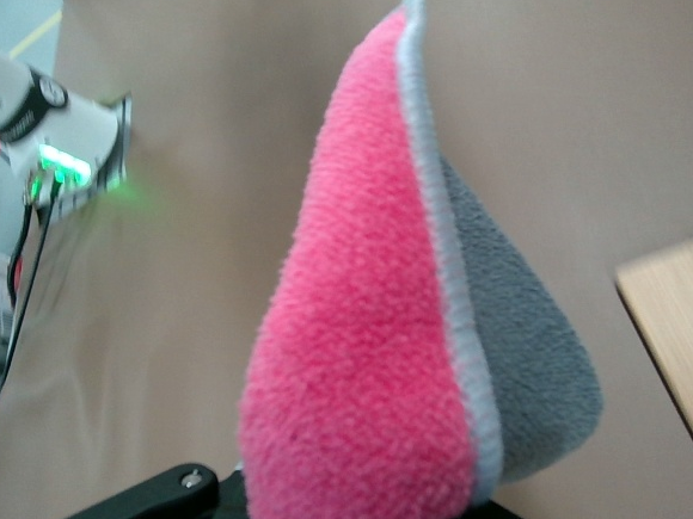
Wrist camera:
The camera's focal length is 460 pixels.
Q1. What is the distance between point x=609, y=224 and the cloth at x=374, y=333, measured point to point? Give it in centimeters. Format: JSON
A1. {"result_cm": 38.5}

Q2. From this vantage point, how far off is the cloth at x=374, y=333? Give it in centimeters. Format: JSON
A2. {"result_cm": 7.4}

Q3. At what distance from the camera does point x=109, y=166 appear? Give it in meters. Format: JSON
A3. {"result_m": 0.791}

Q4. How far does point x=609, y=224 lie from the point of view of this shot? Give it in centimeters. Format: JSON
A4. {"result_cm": 38.8}

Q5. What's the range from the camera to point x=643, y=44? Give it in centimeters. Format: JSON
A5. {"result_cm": 42.7}

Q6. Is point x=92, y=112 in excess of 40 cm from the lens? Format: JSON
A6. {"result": true}

